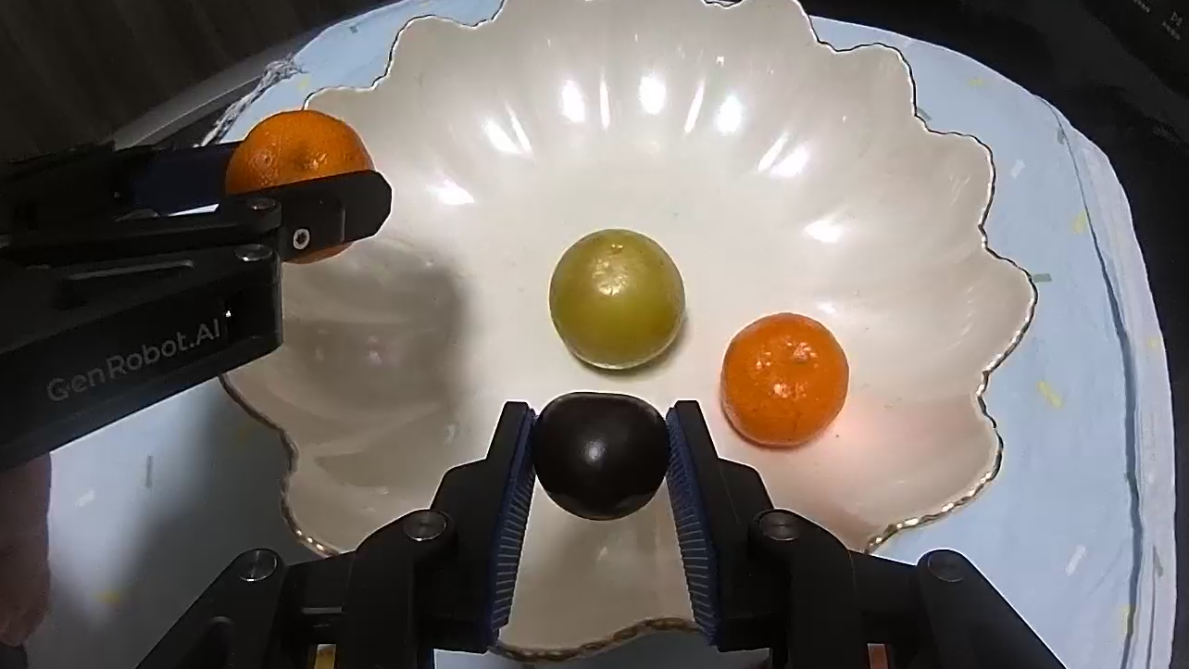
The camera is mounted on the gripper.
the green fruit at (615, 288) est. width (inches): 1.8
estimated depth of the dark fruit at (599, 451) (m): 0.105
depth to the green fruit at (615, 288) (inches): 7.3
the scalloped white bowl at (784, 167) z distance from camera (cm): 24.9
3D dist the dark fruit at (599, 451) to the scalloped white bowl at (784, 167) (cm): 18.5
